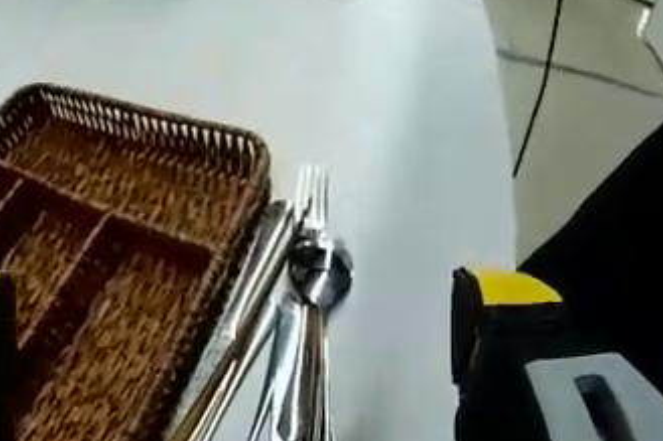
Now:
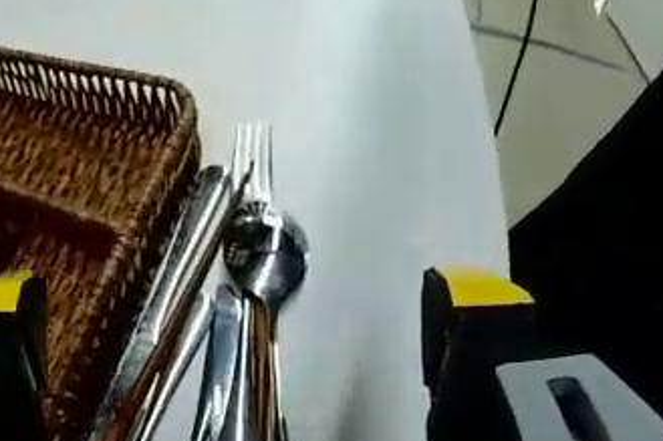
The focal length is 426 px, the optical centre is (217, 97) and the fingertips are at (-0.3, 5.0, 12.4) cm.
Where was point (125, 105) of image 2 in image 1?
[209, 149]
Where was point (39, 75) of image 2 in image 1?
[132, 120]
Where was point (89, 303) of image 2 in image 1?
[188, 305]
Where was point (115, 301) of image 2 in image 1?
[208, 304]
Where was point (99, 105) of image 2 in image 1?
[186, 148]
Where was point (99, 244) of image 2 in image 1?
[195, 261]
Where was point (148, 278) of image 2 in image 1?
[229, 287]
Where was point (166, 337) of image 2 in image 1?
[241, 333]
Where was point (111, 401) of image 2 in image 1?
[197, 382]
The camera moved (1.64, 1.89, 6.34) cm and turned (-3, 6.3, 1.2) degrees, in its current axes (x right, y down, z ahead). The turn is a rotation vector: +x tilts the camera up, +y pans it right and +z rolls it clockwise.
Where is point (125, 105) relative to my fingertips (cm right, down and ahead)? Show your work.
Same point in image 1: (209, 149)
Lens distortion: small
Corrected for the turn = (209, 149) rotated by (3, -6.3, -1.2) degrees = (163, 127)
Parallax in x = 163 − 125 = 38 px
Pixels from centre = 163 − 217 = -54 px
Depth = (focal length × move right − pixels from centre × move ahead) / parallax = (426 × 1.64 − (-54) × 6.34) / 38 = (698.64 − (-342.36)) / 38 = 1041 / 38 = 27.4 cm
Right of the camera = (x − centre x) × depth / focal length = (125 − 217) × 27.4 / 426 = -5.9 cm
Down from the camera = (y − centre y) × depth / focal length = (105 − 97) × 27.4 / 426 = 0.5 cm
Offset = (right, down, depth) − fingertips = (-5.9, 0.5, 27.4) − (-0.3, 5.0, 12.4) = (-5.6, -4.5, 15.0) cm
Would closing now pinch that exact spot? no
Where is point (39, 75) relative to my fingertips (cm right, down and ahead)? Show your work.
Same point in image 1: (132, 120)
Lens distortion: too large to triangulate
Depth by eye ≈ 28.4 cm
Right of the camera ≈ -12.7 cm
Down from the camera ≈ -1.6 cm
Offset = (right, down, depth) − fingertips = (-12.7, -1.6, 28.4) − (-0.3, 5.0, 12.4) = (-12.4, -6.6, 16.0) cm
Would closing now pinch that exact spot? no
